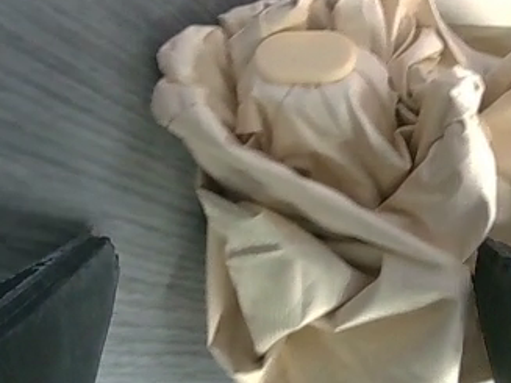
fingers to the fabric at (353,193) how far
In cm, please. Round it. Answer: 2 cm from the fingertips.
